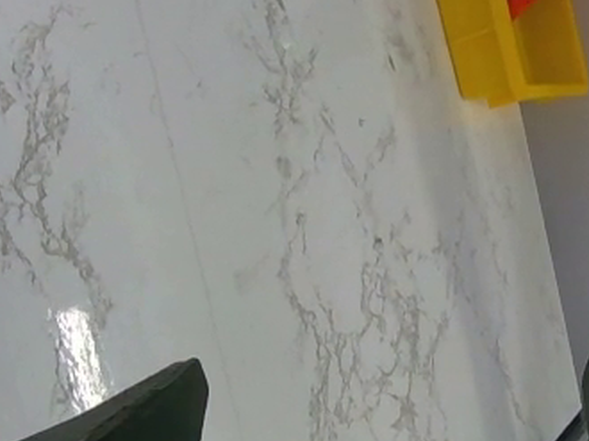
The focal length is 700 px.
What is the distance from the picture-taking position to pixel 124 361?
29.2 cm

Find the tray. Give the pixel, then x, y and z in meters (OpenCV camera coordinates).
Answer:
[504, 16], at (0.175, -0.170, 0.579)

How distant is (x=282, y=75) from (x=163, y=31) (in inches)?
3.46

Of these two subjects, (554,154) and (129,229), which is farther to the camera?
(554,154)

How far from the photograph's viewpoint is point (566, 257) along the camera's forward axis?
79.9 centimetres

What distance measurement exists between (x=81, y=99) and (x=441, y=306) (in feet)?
1.01

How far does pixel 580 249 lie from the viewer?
78.9 cm

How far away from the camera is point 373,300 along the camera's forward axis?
44.3cm

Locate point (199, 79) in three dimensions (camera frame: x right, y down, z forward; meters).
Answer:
(-0.046, -0.069, 0.364)

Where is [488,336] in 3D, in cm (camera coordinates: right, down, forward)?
(16.3, 9.7, 56.9)

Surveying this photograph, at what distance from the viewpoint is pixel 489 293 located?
590mm

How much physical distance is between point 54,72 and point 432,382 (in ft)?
1.03

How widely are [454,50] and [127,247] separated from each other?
41.0 cm

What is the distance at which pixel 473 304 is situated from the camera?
0.56 m

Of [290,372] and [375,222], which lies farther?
[375,222]

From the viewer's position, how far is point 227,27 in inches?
15.32

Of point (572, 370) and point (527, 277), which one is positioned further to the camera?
point (572, 370)

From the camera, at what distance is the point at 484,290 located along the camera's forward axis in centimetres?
58.1
